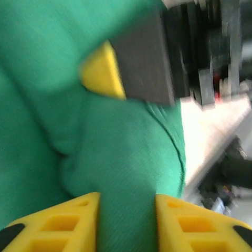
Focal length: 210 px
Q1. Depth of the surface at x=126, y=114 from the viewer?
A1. Somewhere near 0.123 meters.

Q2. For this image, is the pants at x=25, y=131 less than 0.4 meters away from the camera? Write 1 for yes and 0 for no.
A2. 1

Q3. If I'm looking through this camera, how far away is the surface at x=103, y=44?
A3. Depth: 0.134 meters.

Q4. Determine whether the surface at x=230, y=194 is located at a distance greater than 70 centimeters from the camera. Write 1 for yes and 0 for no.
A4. 0

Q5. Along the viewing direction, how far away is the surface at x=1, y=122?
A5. 0.146 meters or so.

